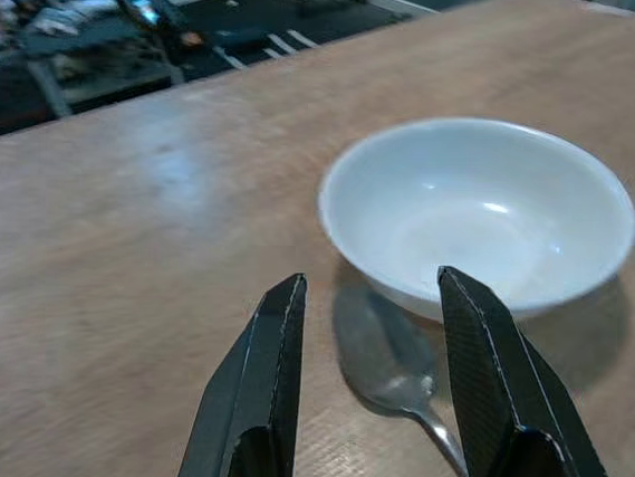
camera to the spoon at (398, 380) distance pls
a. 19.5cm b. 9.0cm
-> a. 19.5cm
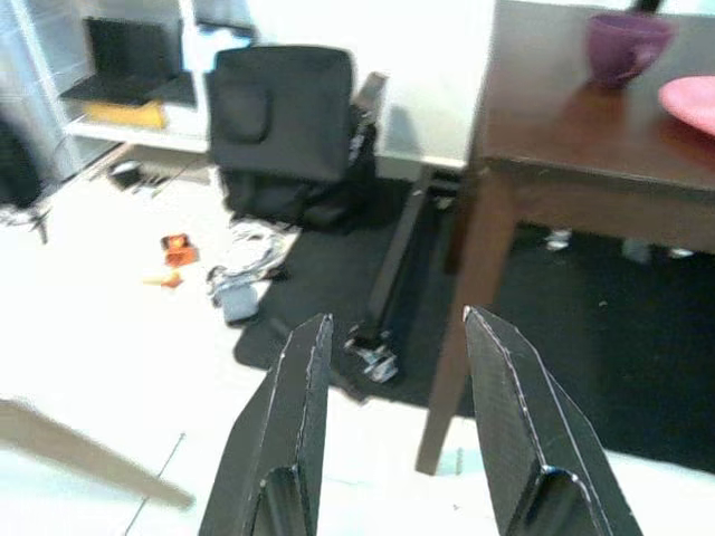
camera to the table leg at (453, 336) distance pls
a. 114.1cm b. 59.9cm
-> b. 59.9cm
